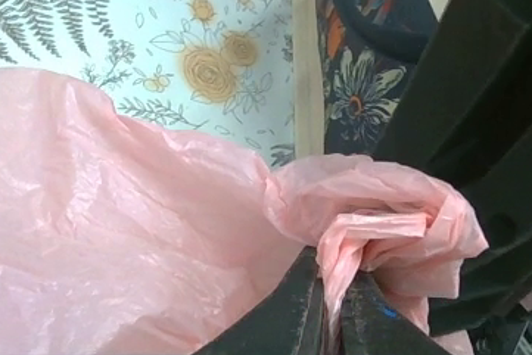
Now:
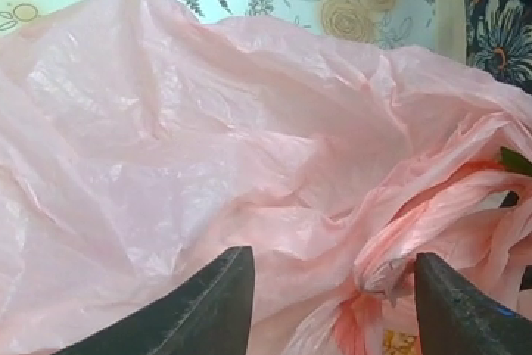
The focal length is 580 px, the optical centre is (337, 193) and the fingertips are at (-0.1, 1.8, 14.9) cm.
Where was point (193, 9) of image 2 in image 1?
[50, 51]
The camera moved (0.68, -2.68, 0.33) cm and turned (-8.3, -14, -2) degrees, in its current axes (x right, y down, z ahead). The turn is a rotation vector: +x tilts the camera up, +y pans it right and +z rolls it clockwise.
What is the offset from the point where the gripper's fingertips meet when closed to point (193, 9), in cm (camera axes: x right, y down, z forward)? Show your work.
Same point in image 1: (50, 51)
Lens distortion: small
Corrected for the turn = (50, 51) rotated by (8.3, 14, 2) degrees = (208, -33)
Shift in y = -33 - 9 = -42 px
Pixels from centre = -33 - 193 = -226 px
Depth = (focal length · move down - pixels from centre · move ahead) / shift = (580 · (-2.68) - (-226) · 0.33) / (-42) = (-1554.4 - (-74.58)) / (-42) = -1479.82 / (-42) = 35.2 cm
Right of the camera = (x - centre x) · depth / focal length = (193 - 337) · 35.2 / 580 = -8.7 cm
Down from the camera = (y - centre y) · depth / focal length = (9 - 193) · 35.2 / 580 = -11.2 cm
Offset = (right, down, depth) - fingertips = (-8.7, -11.2, 35.2) - (-0.1, 1.8, 14.9) = (-8.6, -13.0, 20.3) cm
Would the fingertips close on that exact spot? no
